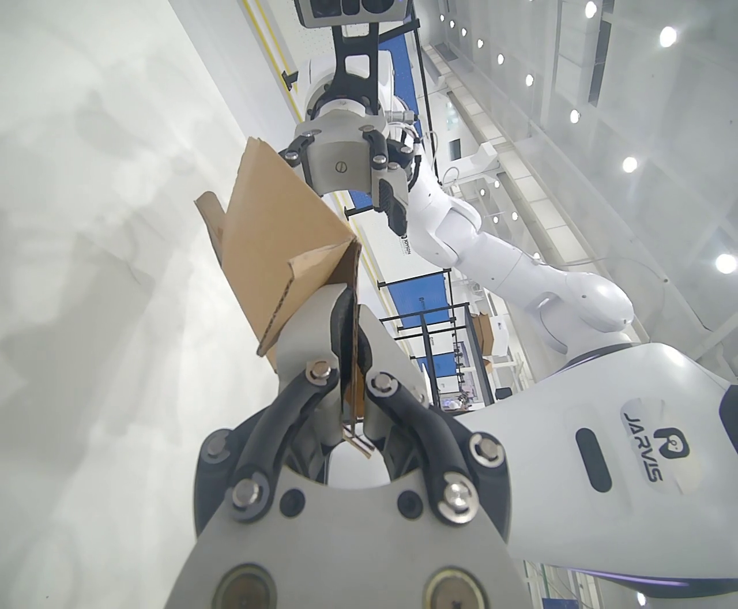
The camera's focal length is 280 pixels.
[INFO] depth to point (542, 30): 377.8 centimetres
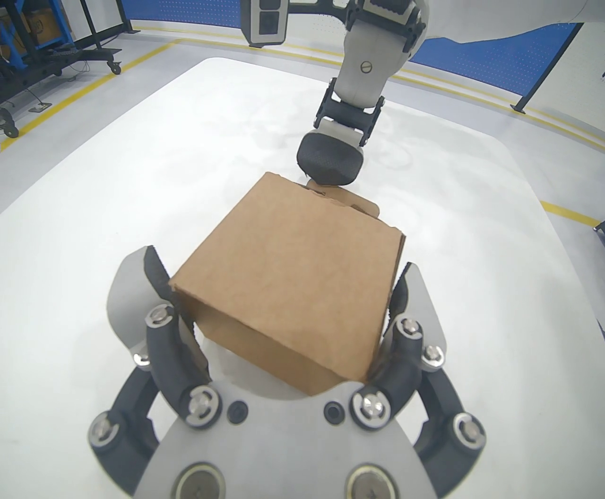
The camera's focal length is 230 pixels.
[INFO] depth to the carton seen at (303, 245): 10.0 centimetres
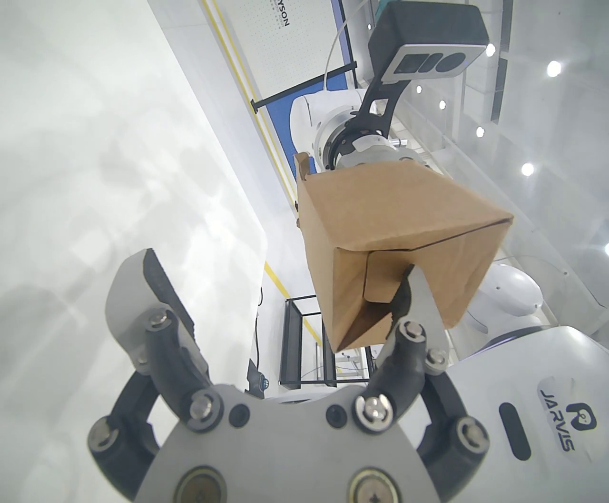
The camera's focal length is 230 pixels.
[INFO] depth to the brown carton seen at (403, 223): 9.5 centimetres
